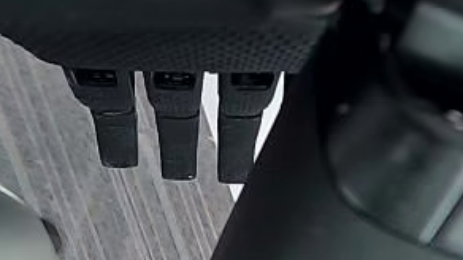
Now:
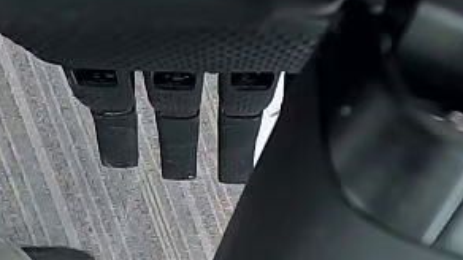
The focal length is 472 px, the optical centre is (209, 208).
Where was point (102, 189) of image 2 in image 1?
[63, 157]
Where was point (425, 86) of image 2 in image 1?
on the gripper
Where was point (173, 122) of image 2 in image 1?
on the gripper
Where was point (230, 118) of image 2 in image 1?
on the gripper
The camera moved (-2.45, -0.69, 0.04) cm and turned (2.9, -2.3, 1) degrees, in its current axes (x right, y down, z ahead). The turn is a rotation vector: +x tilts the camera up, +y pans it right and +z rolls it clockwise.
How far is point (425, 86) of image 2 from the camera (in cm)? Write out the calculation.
Match in image 1: it moves with the camera, so can't triangulate
Estimated depth ≈ 5.0 cm
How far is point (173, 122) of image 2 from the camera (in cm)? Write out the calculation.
Match in image 1: it moves with the camera, so can't triangulate
Estimated depth ≈ 15.0 cm
